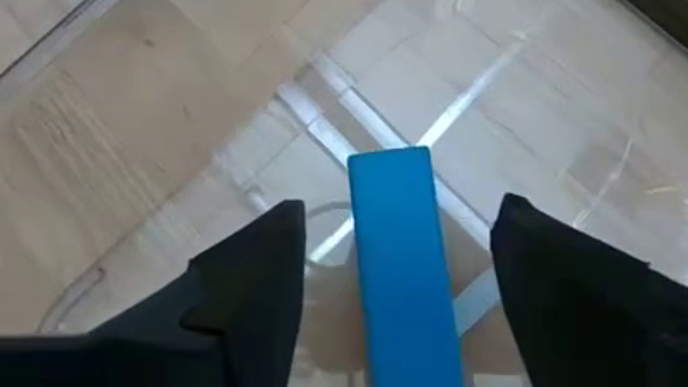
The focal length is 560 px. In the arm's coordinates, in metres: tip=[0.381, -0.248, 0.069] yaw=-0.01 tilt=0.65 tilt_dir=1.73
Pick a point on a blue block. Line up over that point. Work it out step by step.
Blue block: at (412, 337)
Going straight down, the gripper lands at: (412, 236)
Gap right in the picture ≈ -0.001 m
Gap up in the picture ≈ -0.026 m
Picture right, in the arm's axes = (cos(yaw), sin(yaw)) = (cos(-0.01), sin(-0.01)) = (1.000, -0.010)
Picture up, in the arm's axes = (-sin(yaw), cos(yaw)) = (0.010, 1.000)
Move = gap right * picture right + gap up * picture up = -0.001 * (1.000, -0.010) + (-0.026) * (0.010, 1.000) = (-0.001, -0.026) m
New position = tip + move = (0.381, -0.248) + (-0.001, -0.026) = (0.380, -0.274) m
Distance to move = sqrt((-0.001)^2 + (-0.026)^2) = 0.026 m
Lined up already (within 0.02 m)? 0.026 >= 0.02, so no
